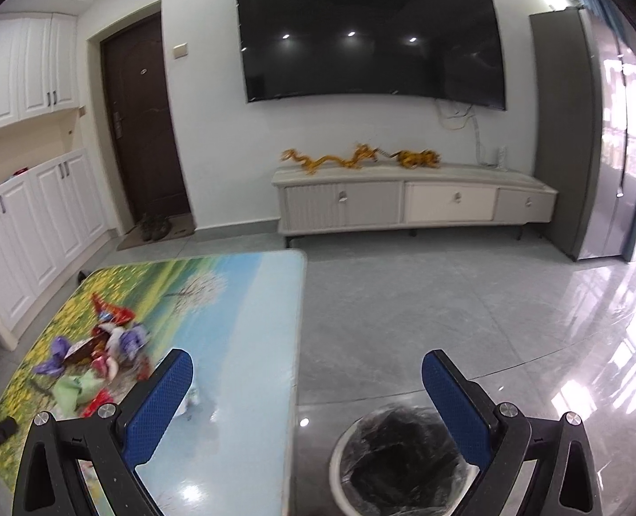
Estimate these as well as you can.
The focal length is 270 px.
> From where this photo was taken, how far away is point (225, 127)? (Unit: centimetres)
Maybe 136.6 centimetres.
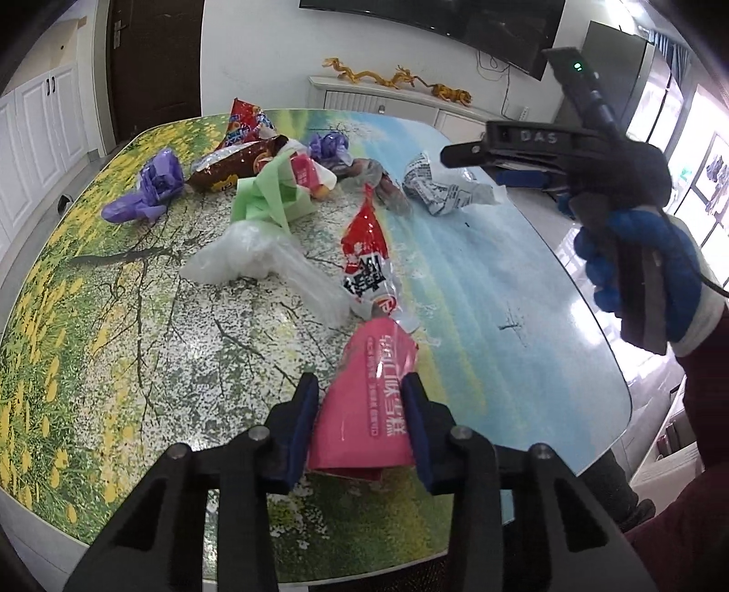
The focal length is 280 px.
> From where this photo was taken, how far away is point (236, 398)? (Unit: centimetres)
Maybe 12.3 centimetres.
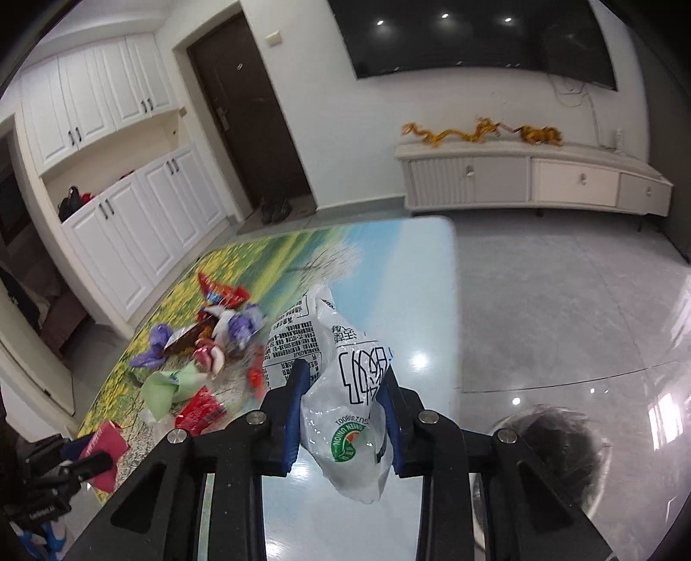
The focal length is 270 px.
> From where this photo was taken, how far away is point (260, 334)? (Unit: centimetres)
Maybe 31.6 centimetres.
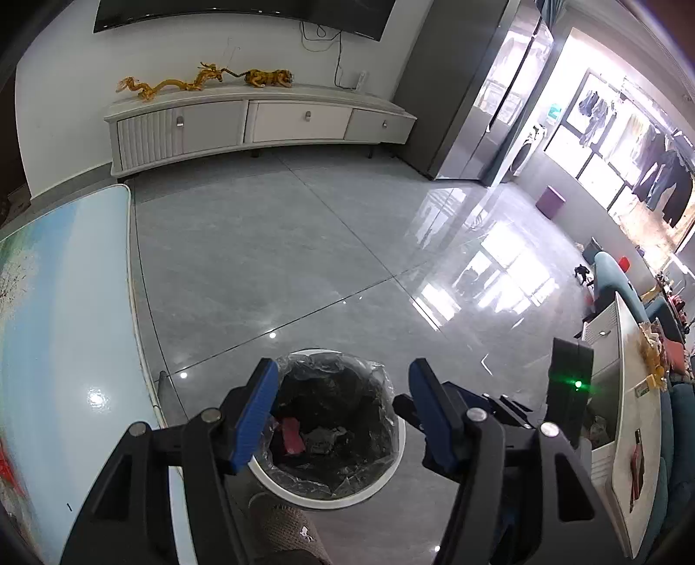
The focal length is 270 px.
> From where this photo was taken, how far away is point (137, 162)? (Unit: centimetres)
Maybe 75.9 centimetres.
